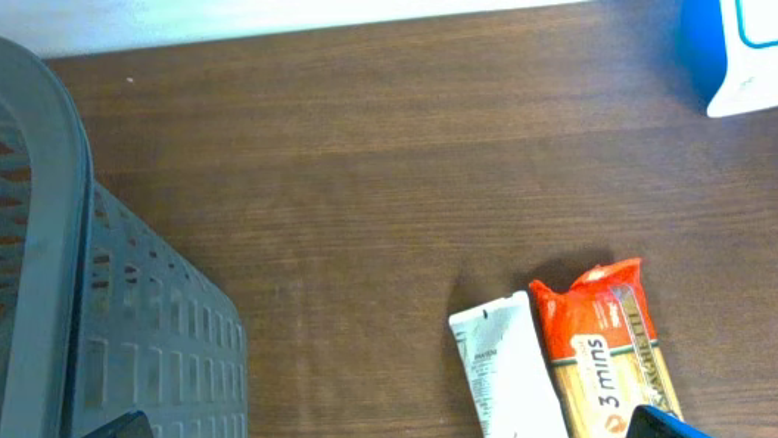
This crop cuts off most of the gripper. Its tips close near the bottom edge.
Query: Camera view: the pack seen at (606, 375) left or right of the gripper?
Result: Right
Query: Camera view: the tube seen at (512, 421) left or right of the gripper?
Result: Right
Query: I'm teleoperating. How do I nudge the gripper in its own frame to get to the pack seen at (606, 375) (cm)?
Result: Right: 16 cm, then down: 16 cm, then forward: 21 cm
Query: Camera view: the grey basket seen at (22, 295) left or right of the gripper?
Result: Left
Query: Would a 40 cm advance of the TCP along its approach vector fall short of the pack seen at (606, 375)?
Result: Nope
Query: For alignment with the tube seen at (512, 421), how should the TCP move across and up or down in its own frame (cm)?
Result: Right: 9 cm, then down: 19 cm
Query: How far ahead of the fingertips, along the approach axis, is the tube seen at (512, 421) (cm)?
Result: 20 cm
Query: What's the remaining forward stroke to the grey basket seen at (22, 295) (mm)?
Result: 54 mm
